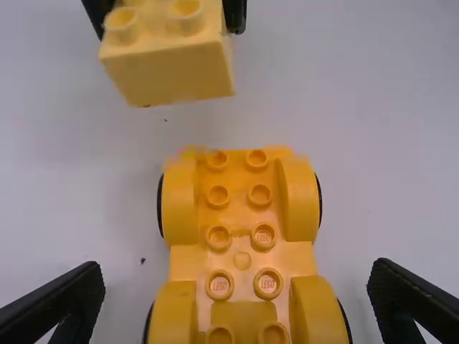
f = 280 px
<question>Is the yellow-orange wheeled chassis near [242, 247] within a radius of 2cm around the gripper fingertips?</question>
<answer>Yes.</answer>
